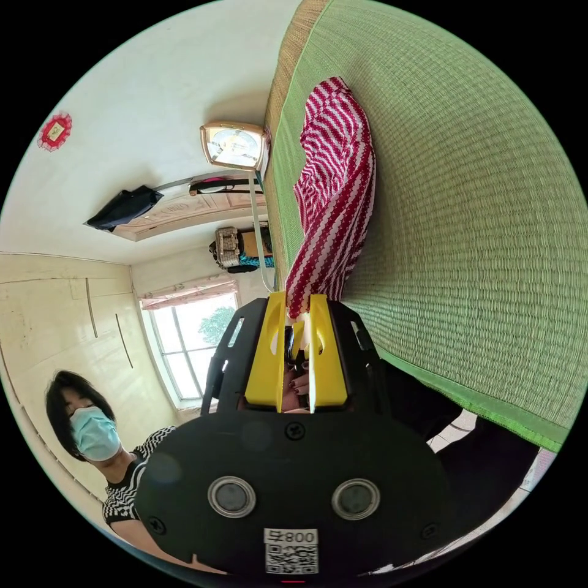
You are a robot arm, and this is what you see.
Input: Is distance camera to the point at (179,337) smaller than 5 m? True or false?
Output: True.
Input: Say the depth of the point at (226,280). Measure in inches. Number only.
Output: 89.5
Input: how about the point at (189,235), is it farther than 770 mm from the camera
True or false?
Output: True.
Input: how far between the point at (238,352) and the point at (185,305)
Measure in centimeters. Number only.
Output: 279.5
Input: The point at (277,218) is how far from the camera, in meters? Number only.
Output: 0.613
